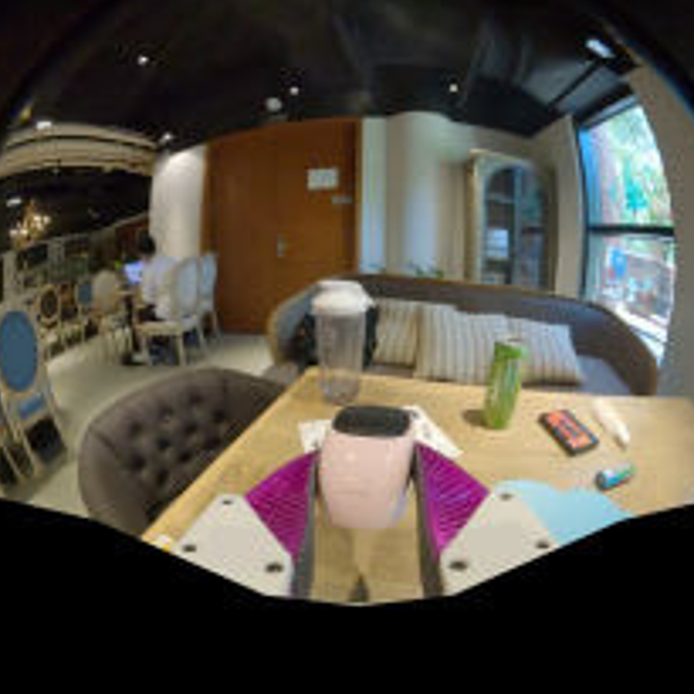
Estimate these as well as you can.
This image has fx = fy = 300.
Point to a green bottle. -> [502, 380]
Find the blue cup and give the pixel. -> No blue cup in view.
